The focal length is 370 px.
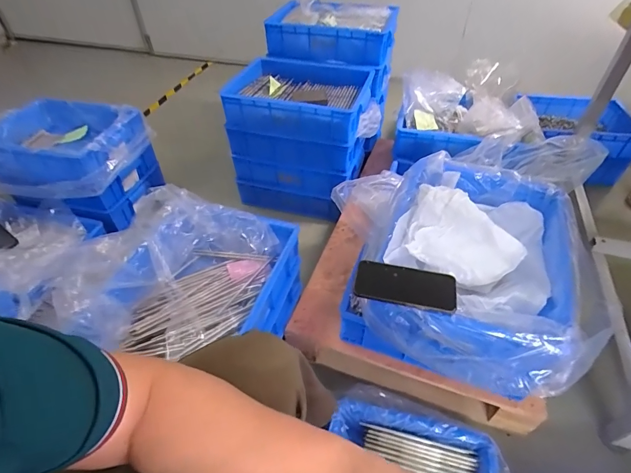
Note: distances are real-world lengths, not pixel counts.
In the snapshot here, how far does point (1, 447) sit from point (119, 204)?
117.1 cm

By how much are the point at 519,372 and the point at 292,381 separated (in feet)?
1.20

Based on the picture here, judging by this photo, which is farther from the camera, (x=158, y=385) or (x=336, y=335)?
(x=336, y=335)

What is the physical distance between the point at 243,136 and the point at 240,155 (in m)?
0.07

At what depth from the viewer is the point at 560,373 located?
0.54 m

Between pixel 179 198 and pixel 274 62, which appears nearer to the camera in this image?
pixel 179 198

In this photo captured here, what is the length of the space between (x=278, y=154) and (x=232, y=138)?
155 mm

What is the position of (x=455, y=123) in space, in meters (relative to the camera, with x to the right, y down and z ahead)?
(0.423, -0.343, 1.110)

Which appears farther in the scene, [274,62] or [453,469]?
[274,62]

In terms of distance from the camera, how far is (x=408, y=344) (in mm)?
630

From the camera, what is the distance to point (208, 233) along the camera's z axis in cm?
80.6

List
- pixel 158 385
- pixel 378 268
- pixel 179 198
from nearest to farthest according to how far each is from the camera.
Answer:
pixel 158 385, pixel 378 268, pixel 179 198

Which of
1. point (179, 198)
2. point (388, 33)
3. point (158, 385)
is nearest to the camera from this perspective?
point (158, 385)

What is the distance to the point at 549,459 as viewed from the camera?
0.88 metres

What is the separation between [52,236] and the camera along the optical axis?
3.946 ft

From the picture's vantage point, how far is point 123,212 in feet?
4.10

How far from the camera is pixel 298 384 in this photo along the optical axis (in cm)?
41.6

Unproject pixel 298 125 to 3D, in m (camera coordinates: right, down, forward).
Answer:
(-0.048, -0.317, 1.050)

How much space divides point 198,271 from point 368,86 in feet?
2.37

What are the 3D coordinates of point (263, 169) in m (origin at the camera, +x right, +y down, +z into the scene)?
(-0.171, -0.220, 1.209)

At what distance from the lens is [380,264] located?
0.62 m

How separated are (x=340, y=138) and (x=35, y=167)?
934 mm

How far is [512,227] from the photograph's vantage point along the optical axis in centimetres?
76.1
